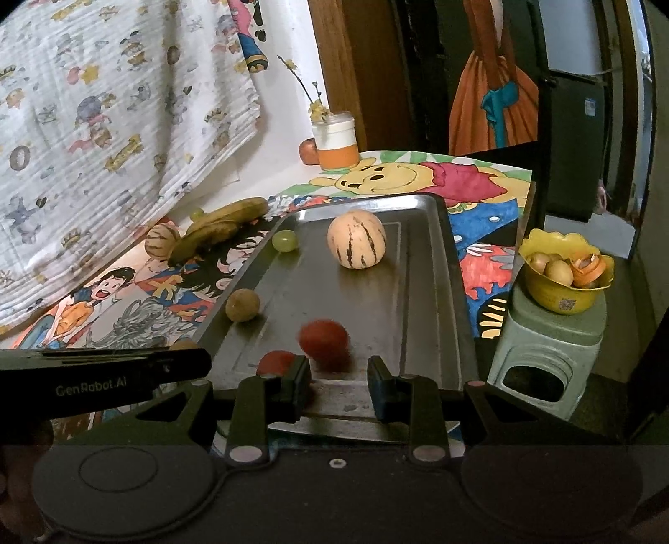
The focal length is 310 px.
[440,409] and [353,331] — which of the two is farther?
[353,331]

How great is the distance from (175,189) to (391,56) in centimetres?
59.3

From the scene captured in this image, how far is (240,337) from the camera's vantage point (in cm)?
24.2

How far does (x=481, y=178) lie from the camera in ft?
1.43

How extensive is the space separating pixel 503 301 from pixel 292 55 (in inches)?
26.44

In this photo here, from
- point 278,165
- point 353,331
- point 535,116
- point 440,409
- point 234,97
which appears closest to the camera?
point 440,409

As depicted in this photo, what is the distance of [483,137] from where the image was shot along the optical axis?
86.5cm

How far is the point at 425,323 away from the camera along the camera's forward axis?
21.3 cm

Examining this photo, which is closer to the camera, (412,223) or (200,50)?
(412,223)

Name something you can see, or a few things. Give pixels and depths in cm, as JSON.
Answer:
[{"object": "green grape", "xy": [284, 241], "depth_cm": 33.0}, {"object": "metal tray", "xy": [422, 301], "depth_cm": 23.1}, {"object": "green stool", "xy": [552, 343], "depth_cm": 51.4}, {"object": "brown round fruit", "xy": [243, 306], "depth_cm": 24.3}, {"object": "striped pale melon", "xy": [356, 239], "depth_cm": 26.1}]

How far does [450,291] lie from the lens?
0.21m

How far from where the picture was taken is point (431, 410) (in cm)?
7.4

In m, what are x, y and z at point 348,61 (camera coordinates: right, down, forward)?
(0.020, -0.461, 0.513)

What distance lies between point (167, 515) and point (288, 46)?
769 millimetres

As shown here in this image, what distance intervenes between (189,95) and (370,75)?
1.269ft

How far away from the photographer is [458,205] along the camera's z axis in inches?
13.09

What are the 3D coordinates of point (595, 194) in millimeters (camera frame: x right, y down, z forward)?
(1547, -567, 1342)

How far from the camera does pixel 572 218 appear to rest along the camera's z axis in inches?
57.71
